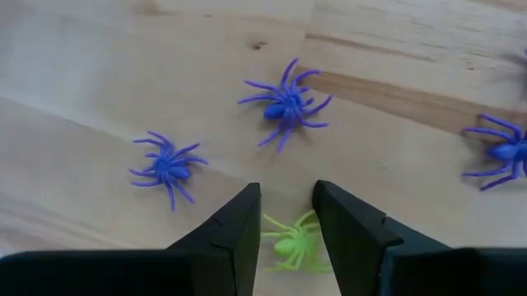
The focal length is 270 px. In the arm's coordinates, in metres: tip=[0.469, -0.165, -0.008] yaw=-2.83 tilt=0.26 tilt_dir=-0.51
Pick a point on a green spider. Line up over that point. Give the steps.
Green spider: at (293, 245)
Going straight down, the gripper lands at: (294, 191)
Offset right in the picture ≈ 0.000 m
Offset up in the picture ≈ -0.023 m
Picture right, in the arm's axes = (cos(yaw), sin(yaw)) = (cos(-2.83), sin(-2.83)) = (-0.952, -0.307)
Picture up, in the arm's axes = (-sin(yaw), cos(yaw)) = (0.307, -0.952)
Move = offset right · picture right + offset up · picture up = 0.000 · (-0.952, -0.307) + (-0.023) · (0.307, -0.952) = (-0.007, 0.022) m
New position = tip + move = (0.469, -0.165) + (-0.007, 0.022) = (0.462, -0.143) m
Distance to move = √((-0.007)² + 0.022²) = 0.023 m
Already lined up (within 0.02 m)? 0.023 ≥ 0.02, so no
